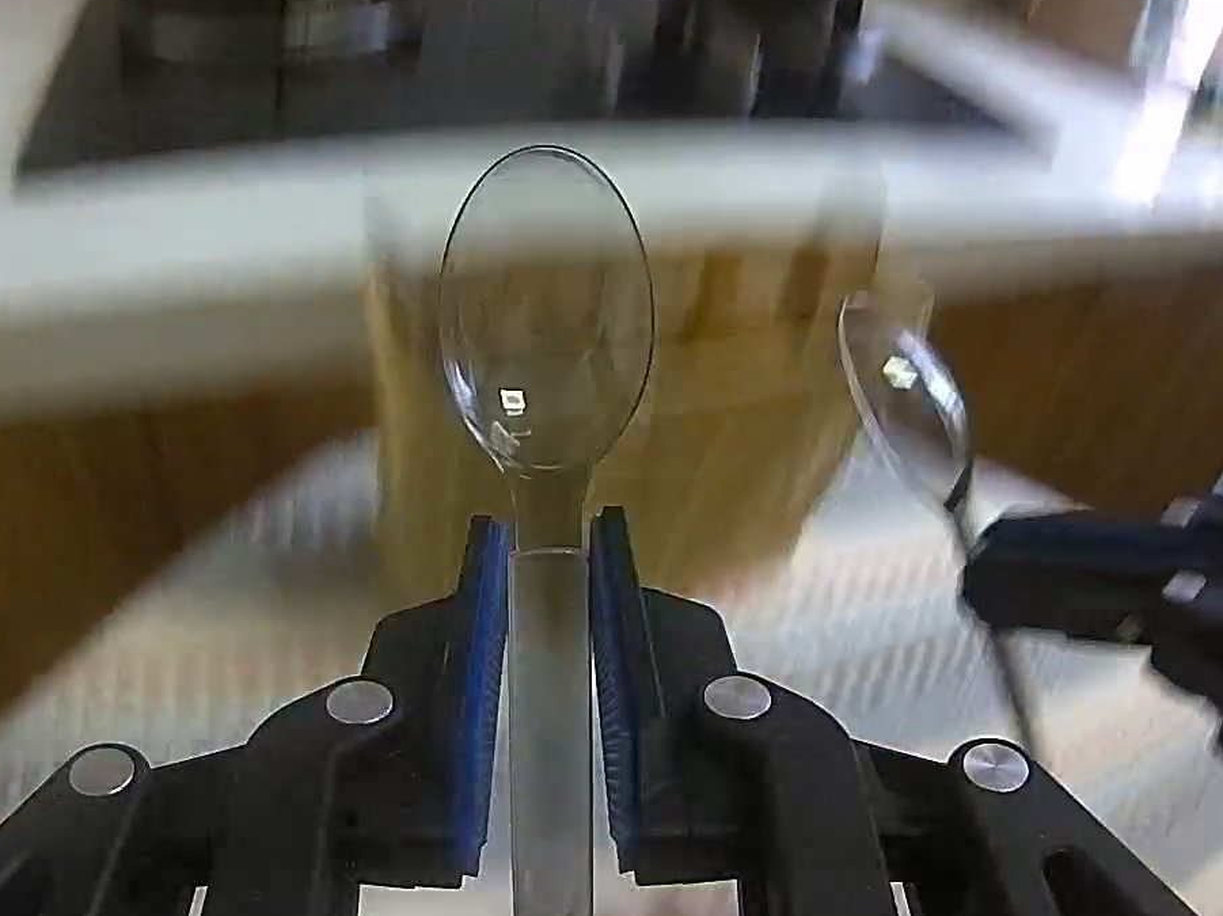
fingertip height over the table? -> approximately 184 mm
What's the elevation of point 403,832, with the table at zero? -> approximately 219 mm
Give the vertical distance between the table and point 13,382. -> approximately 74 mm
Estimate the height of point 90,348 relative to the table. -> approximately 85 mm
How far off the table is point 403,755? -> approximately 216 mm
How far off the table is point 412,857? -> approximately 218 mm
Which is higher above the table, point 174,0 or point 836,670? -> point 174,0
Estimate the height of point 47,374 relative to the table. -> approximately 75 mm
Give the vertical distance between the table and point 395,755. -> approximately 215 mm
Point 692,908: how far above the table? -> approximately 0 mm
